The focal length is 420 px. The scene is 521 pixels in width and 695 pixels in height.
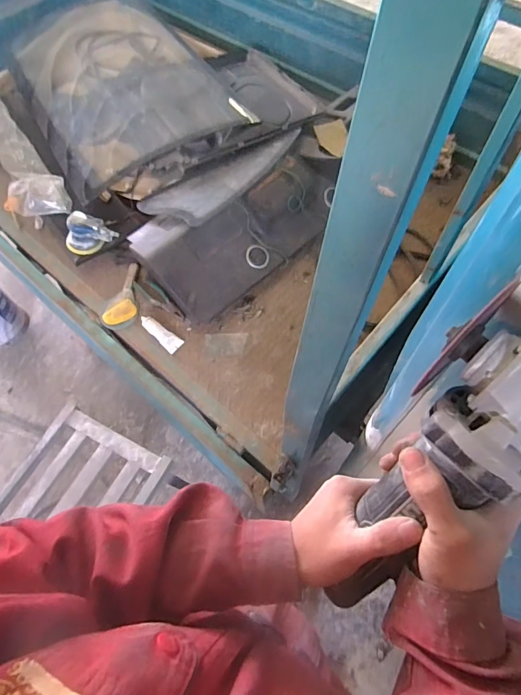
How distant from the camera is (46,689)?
21.5 centimetres

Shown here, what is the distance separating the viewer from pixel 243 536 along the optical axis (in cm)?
35.5

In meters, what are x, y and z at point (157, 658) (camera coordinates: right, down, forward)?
(-0.062, 0.189, 0.253)

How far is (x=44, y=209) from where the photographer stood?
4.608 feet

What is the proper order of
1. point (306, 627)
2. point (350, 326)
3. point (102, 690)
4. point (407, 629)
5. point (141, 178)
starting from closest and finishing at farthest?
point (102, 690) → point (407, 629) → point (350, 326) → point (306, 627) → point (141, 178)

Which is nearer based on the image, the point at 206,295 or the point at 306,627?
the point at 306,627

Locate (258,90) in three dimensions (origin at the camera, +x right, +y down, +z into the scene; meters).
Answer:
(-0.010, -1.014, 1.642)

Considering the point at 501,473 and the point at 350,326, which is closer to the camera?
the point at 501,473

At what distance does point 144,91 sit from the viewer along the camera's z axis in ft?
5.265

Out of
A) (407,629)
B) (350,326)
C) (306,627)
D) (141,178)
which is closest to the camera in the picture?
(407,629)

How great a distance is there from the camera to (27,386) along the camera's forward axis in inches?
81.49

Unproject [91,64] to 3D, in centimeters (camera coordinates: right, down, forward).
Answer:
(-79.2, -132.8, 195.8)

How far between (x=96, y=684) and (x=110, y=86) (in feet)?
6.441

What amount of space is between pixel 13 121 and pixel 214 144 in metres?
0.848

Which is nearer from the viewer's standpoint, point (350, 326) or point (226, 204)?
point (350, 326)

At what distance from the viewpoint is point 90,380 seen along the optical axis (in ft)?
6.811

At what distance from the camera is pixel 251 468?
1092 mm

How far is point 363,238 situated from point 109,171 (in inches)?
58.34

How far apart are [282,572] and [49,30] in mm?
2685

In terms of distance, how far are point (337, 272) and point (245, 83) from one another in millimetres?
1629

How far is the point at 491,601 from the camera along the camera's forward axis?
28.0 cm

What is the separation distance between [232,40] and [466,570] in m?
2.297

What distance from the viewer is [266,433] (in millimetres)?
1111
